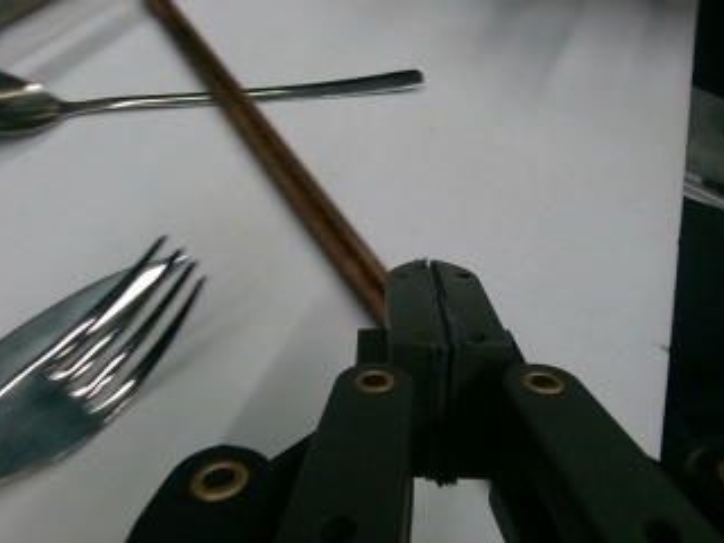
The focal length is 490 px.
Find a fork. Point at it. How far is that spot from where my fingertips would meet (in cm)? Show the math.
Where the fingertips would meet: pixel (426, 303), depth ≈ 11.4 cm
Fork: pixel (66, 394), depth ≈ 11.9 cm
Forward = object depth - fingertip depth = 11.9 - 11.4 = 0.5 cm
Right of the fingertips ≈ -8.7 cm
Down from the fingertips ≈ 2.3 cm
Straight-line distance = √(forward² + right² + down²) = √(0.5² + (-8.7)² + 2.3²) = 9.0 cm
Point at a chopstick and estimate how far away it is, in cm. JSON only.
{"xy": [349, 254], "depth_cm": 15.7}
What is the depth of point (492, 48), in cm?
23.7
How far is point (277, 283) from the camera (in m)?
0.150
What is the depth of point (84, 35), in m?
0.187
